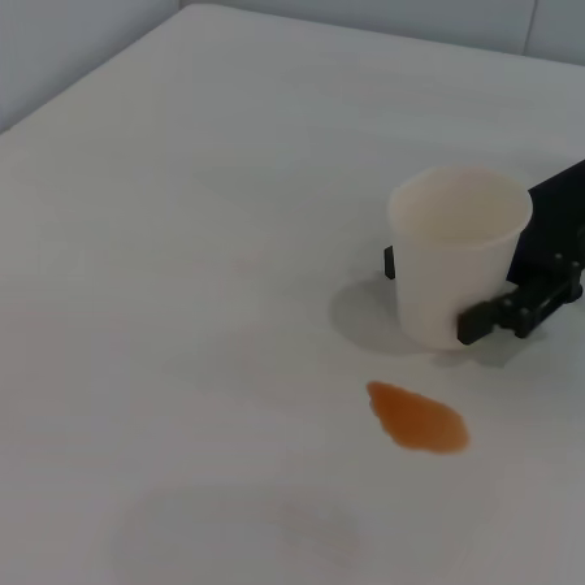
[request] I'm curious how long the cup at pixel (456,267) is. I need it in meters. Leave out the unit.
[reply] 0.097
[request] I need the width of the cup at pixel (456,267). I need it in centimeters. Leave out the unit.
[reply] 6.2
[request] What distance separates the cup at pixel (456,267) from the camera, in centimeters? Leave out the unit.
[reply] 38.4
